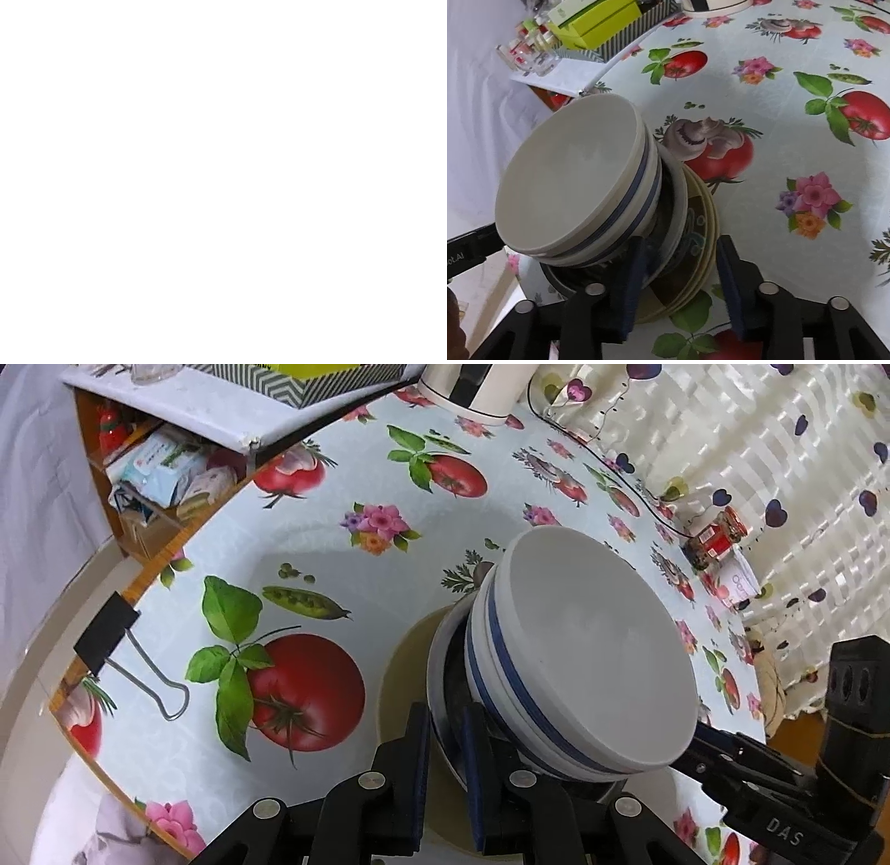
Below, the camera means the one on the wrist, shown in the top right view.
how far between the point at (841, 90) and the point at (674, 65)
In cm, please. No need to be exact. 23
The point at (785, 13) and the point at (810, 157): which of them is farther from the lens? point at (785, 13)
What's the camera's distance to the point at (841, 90)? In cm, please. No need to be exact. 20
What's the range from the camera to the point at (688, 326)? In cm, please. No need to be exact. 16
Let me check the distance from the point at (785, 13) to the point at (758, 141). In cm, please. No need to be exact. 29
